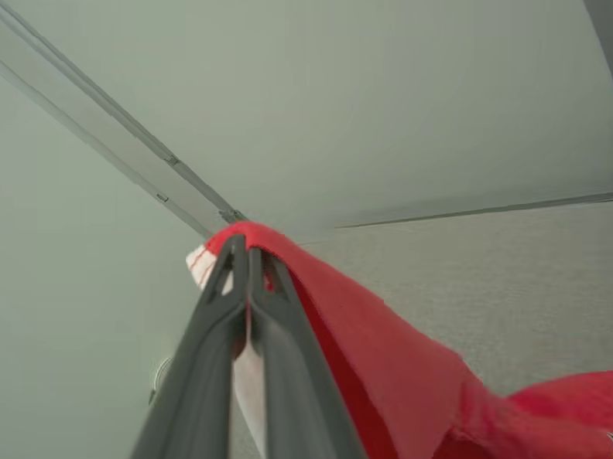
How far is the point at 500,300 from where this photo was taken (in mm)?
357

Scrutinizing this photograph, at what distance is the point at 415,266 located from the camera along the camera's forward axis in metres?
0.43

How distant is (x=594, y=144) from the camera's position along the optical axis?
58.8cm

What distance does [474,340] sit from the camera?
34.5cm

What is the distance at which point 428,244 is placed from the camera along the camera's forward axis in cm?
44.2

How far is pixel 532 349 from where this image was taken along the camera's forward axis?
1.044 ft

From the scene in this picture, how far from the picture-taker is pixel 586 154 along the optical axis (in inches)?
23.73

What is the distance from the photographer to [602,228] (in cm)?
35.7

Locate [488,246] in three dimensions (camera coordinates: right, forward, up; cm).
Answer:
(17.0, 40.4, -1.6)

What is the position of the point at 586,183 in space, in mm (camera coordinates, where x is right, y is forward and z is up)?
(411, 639, 70)

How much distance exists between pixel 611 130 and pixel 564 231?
30.0 cm

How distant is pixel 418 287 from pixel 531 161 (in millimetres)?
331

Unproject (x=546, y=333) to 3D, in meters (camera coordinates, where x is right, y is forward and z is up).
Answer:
(0.176, 0.321, -0.077)

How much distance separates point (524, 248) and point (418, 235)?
106mm

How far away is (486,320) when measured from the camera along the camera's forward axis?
352 millimetres
